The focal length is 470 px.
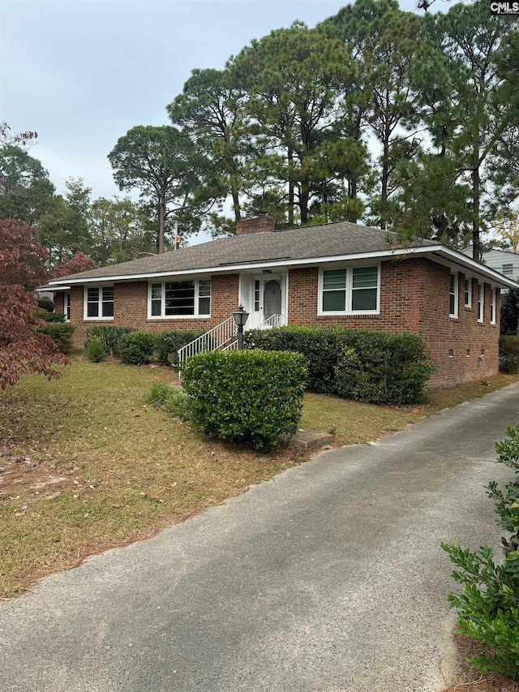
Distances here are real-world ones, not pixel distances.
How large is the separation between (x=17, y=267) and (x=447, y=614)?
6.25m

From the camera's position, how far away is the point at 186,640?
2510 mm

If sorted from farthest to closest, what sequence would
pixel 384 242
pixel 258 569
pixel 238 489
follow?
pixel 384 242, pixel 238 489, pixel 258 569

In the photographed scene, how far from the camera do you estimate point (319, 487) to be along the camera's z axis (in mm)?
5082

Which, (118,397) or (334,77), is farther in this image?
(334,77)

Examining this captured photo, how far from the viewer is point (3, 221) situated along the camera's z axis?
888 centimetres

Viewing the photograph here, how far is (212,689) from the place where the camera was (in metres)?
2.15

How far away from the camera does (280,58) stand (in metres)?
27.1

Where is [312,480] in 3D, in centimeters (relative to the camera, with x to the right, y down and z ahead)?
(61, 155, 534)

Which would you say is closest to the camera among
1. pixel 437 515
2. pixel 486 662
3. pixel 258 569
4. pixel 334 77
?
pixel 486 662

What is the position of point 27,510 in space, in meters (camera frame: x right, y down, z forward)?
(-2.07, 1.47, 4.14)

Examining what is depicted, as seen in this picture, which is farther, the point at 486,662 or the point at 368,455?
the point at 368,455

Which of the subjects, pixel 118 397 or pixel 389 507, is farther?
pixel 118 397

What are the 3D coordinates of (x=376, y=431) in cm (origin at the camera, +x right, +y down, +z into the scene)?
(201, 146, 796)

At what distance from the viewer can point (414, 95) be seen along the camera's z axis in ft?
77.3

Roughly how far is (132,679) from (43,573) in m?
1.35

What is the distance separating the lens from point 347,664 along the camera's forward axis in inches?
91.1

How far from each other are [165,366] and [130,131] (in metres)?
31.6

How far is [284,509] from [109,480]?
1.90 meters

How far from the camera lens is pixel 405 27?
991 inches

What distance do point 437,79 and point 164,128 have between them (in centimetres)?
2537

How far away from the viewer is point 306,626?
2.63 m

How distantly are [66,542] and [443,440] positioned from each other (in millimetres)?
5803
